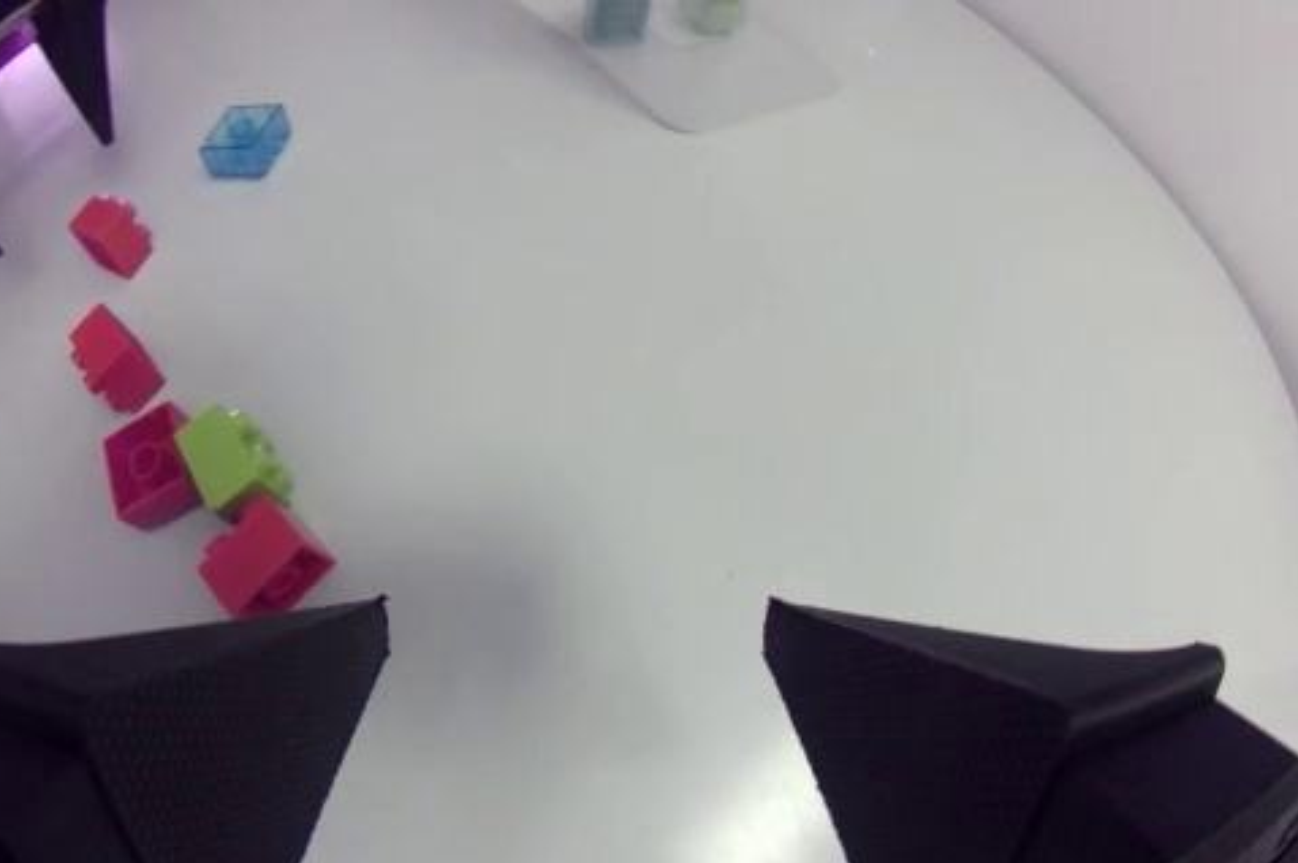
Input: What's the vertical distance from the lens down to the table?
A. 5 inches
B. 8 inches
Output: B
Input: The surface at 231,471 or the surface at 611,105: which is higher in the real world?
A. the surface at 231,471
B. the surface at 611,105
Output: A
